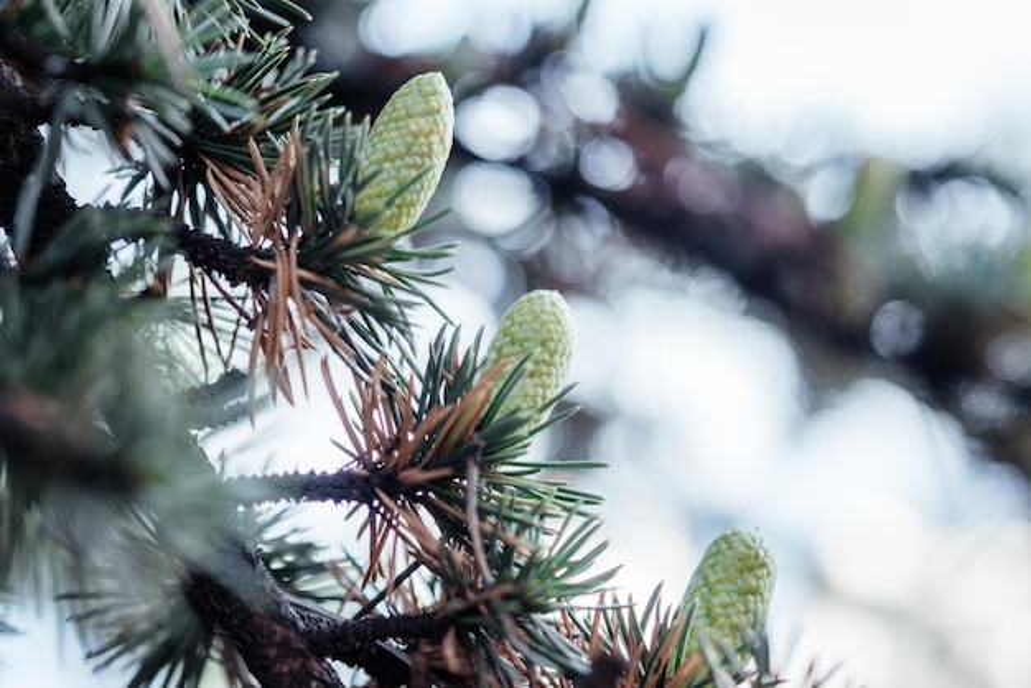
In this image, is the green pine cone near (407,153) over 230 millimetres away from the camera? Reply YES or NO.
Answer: YES
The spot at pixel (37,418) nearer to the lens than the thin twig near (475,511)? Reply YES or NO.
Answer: YES
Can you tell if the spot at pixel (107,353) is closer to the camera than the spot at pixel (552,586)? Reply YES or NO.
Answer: YES
